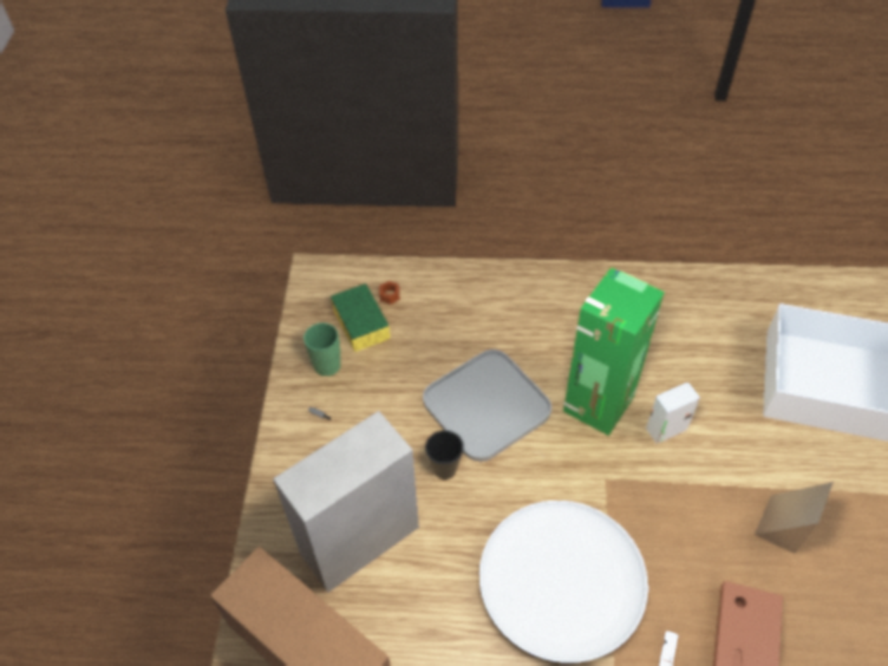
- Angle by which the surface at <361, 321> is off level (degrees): 0
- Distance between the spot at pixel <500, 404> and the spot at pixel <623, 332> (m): 0.27
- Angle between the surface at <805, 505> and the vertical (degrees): 30
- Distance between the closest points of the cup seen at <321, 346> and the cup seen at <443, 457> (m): 0.20
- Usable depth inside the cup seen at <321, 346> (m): 0.07
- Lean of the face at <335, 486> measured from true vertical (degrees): 89
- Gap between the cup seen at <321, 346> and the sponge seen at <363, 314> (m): 0.02
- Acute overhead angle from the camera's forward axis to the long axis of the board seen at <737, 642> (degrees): 17
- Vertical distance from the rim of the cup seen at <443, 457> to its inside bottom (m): 0.06
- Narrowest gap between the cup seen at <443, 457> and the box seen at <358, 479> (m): 0.05
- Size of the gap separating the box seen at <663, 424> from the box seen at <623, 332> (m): 0.04
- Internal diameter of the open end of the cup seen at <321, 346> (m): 0.05
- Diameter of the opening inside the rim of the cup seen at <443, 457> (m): 0.05
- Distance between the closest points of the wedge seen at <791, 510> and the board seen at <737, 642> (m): 0.07
